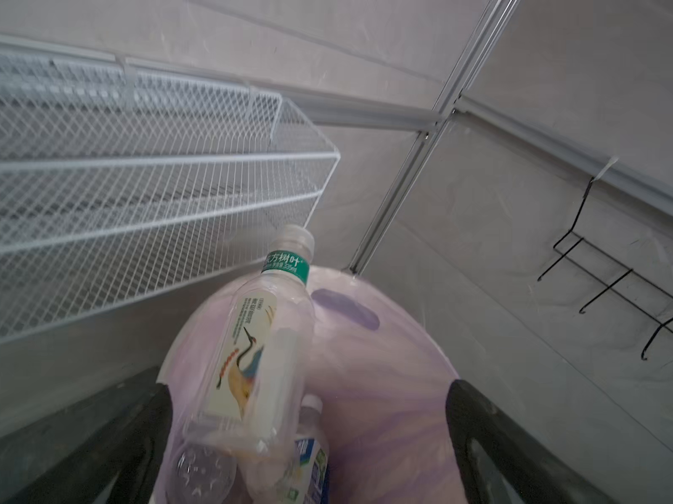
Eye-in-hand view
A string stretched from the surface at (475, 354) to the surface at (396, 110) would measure 55.3 centimetres.
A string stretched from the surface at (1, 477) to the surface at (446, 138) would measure 85.6 centimetres.
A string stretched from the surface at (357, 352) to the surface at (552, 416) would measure 53.9 centimetres.
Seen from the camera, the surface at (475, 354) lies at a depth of 71.5 centimetres.
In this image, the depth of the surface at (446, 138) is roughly 63.4 centimetres.
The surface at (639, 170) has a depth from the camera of 46.9 centimetres.
